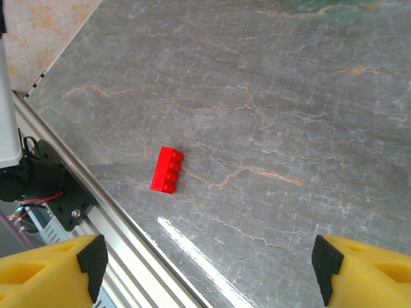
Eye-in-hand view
More than 9 cm wide: is that true of the four-stud brick @ (166, 169)? True or false?
False.
How long is the four-stud brick @ (166, 169), measured along its longest visible side? A rough figure will do.
6 cm.
Not the pixel distance, the real one: how far is the aluminium rail @ (122, 218) from the four-stud brick @ (166, 169)? A rough figure will do.
12 cm.
